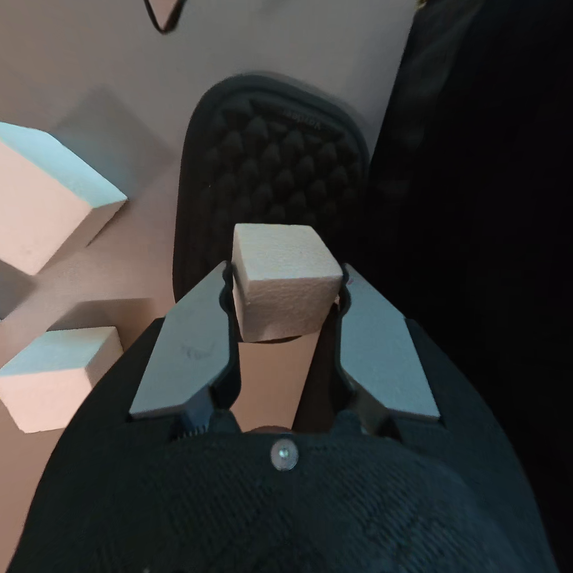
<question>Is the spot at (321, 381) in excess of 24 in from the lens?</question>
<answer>Nope</answer>
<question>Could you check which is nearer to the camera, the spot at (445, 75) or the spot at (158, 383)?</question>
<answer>The spot at (158, 383)</answer>
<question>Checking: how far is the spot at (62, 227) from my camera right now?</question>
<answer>About 4.5 in</answer>
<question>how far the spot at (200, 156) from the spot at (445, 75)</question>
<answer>About 6.2 in</answer>
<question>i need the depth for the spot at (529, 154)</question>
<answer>About 4.5 in</answer>
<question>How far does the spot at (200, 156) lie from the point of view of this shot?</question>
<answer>About 5.6 in</answer>
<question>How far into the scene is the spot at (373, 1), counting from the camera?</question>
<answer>About 5.6 in</answer>
